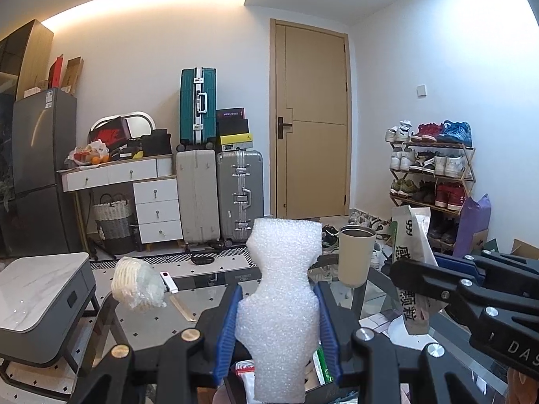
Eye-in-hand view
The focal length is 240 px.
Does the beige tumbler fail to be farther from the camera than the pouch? No.
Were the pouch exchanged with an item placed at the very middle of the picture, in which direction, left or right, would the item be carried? Right.
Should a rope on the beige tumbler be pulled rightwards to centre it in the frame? No.
